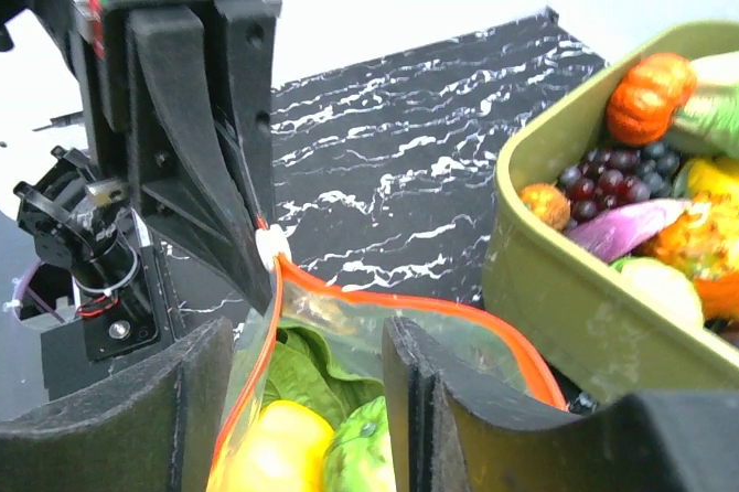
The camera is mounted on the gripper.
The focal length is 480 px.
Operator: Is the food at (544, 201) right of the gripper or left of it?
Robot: right
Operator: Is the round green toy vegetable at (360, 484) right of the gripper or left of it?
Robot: right
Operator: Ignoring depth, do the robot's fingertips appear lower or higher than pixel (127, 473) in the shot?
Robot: higher
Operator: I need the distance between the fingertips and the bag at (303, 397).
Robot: about 13.9 centimetres
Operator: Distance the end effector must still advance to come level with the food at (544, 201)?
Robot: about 22.0 centimetres
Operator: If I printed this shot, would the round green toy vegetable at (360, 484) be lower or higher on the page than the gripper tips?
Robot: lower
